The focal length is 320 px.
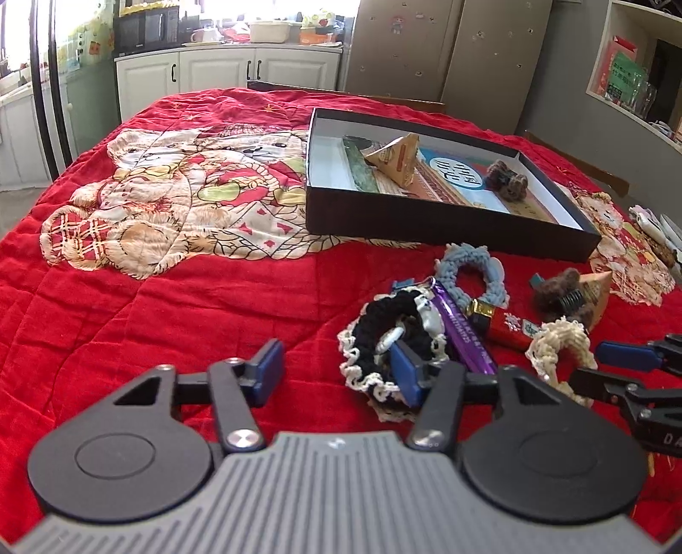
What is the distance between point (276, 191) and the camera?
0.28 metres

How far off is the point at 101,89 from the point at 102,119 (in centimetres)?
20.2

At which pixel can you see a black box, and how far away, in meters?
(426, 217), 0.238 meters

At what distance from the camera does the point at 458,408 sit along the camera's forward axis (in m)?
0.07

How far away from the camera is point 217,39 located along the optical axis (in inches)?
52.10

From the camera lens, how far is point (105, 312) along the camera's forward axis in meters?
0.16

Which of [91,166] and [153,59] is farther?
[153,59]

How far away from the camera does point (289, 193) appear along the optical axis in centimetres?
28.3

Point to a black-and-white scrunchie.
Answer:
(384,337)

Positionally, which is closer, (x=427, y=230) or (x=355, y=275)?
(x=355, y=275)

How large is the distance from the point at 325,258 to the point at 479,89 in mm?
1462

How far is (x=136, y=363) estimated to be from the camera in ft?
0.47

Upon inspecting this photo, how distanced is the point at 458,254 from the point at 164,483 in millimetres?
224

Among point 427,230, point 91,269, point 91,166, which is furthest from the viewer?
point 91,166

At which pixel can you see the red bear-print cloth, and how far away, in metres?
(171, 307), 0.176 metres

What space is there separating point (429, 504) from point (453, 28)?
5.064ft

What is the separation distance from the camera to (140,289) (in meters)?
0.18

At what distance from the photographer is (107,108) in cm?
142.9

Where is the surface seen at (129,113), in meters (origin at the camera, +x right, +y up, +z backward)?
(-1.301, 0.984, -1.481)

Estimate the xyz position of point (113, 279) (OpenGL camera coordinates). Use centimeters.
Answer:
(-15.7, -0.6, -18.2)
